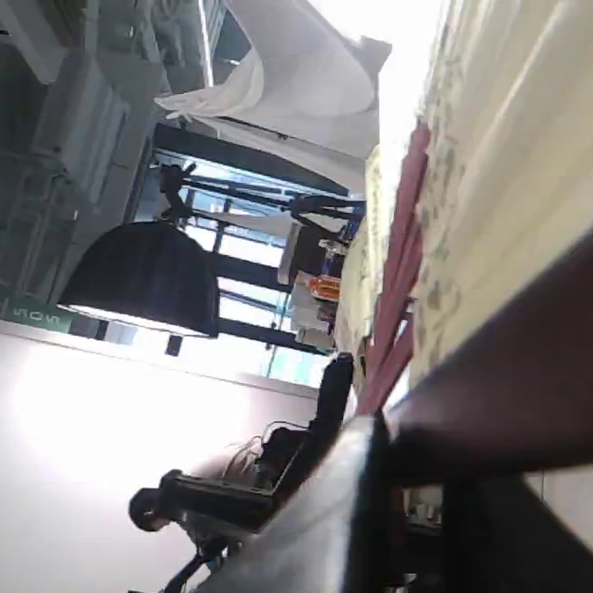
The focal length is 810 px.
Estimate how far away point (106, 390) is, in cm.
377.2
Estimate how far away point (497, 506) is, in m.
0.087
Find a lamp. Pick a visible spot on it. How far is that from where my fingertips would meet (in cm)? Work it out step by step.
Where the fingertips would meet: pixel (413, 476), depth: about 12.1 cm
Lamp: pixel (140, 283), depth: about 361.0 cm
Forward = object depth - fingertip depth = 361.0 - 12.1 = 348.9 cm
Right of the fingertips: about -120.3 cm
Down from the fingertips: about 0.0 cm
Total distance = sqrt(forward^2 + right^2 + down^2) = sqrt(348.9^2 + (-120.3)^2 + 0.0^2) = 369.1 cm
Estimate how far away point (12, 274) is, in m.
4.772
